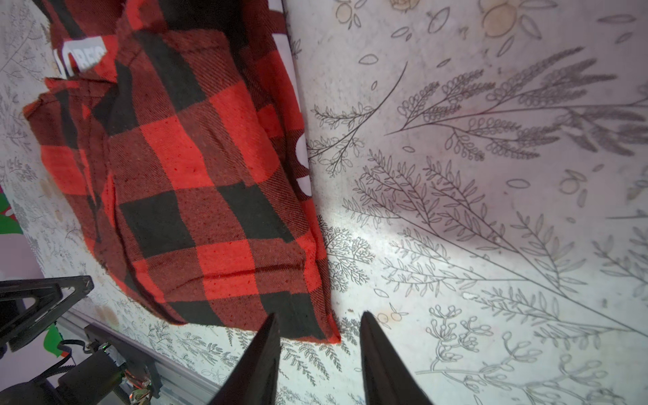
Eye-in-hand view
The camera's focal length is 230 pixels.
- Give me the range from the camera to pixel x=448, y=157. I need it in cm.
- 10.7cm
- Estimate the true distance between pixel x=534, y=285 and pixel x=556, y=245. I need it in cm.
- 2.0cm
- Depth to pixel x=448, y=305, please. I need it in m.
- 0.127m
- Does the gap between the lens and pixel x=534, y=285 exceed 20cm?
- No
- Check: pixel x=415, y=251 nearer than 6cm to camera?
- No
